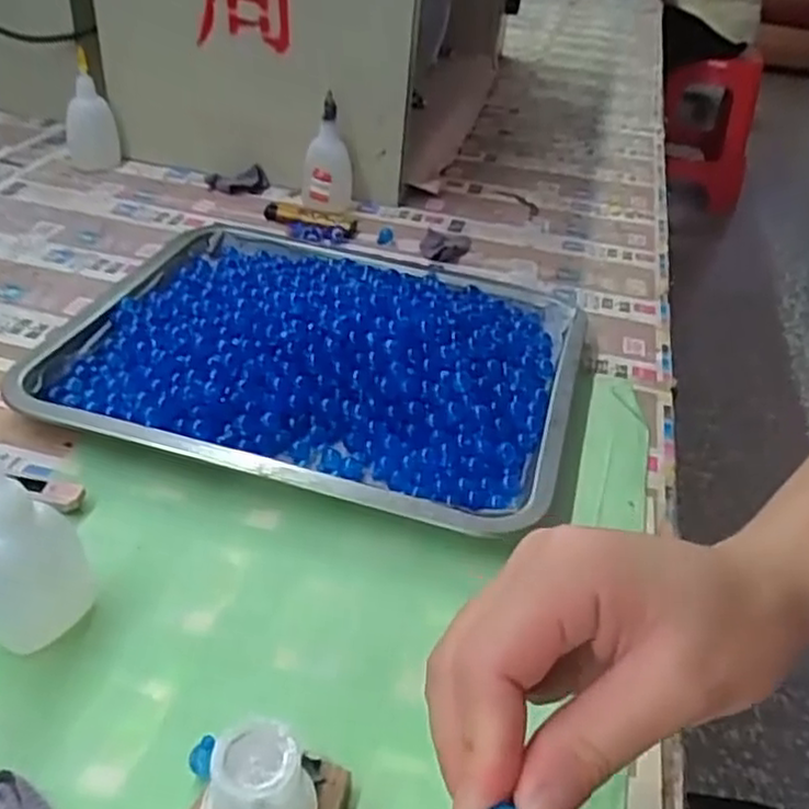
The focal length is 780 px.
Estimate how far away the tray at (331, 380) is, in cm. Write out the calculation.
Opposite edges: (14, 365), (550, 507)
True span ~ 35.2 cm
Apparent span = sqrt((550 - 14)**2 + (507 - 365)**2) = 554 px
Distance = focal length * true span / apparent span = 780 * 35.2 / 554 = 49.6 cm
